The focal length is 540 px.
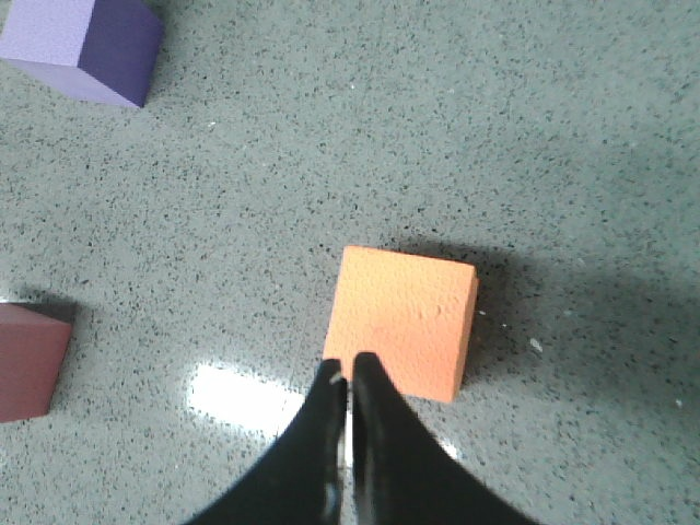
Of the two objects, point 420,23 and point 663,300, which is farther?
point 420,23

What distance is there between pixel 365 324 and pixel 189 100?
20.6 cm

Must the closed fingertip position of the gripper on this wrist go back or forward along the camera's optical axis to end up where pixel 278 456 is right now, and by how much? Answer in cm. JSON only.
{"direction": "back", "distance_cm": 4.0}

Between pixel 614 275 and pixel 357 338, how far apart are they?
0.452 ft

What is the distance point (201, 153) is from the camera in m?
0.34

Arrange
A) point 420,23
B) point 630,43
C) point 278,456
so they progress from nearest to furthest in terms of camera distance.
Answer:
point 278,456
point 630,43
point 420,23

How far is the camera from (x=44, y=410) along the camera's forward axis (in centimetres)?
33.9

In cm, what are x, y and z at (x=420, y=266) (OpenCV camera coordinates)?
(3.3, 0.7, 23.7)

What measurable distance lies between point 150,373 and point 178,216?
9.8 centimetres

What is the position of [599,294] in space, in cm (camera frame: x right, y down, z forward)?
(12.8, 2.3, 27.5)

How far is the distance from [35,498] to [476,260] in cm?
30.4

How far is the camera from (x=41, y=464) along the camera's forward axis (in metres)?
0.34

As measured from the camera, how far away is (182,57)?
36.0 cm

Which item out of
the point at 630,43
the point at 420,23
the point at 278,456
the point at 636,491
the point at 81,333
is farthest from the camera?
the point at 81,333

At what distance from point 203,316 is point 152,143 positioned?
0.12 metres

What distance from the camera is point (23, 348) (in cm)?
30.9

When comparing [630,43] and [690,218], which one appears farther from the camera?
[630,43]

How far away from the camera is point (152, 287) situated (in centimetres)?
33.8

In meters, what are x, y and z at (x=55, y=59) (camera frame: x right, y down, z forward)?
(-0.166, -0.108, 0.309)

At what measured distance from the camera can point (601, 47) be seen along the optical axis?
0.965 ft

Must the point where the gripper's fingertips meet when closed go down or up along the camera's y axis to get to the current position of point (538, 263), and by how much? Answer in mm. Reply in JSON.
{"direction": "up", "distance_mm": 25}

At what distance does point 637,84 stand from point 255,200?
0.725ft

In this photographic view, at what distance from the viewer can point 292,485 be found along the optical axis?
0.225 ft

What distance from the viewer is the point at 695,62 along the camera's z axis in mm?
281

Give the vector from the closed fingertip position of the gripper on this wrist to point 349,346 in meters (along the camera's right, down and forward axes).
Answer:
(-0.002, 0.011, 0.123)

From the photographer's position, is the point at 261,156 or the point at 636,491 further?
the point at 261,156

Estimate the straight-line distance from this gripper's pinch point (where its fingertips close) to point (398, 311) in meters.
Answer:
0.12
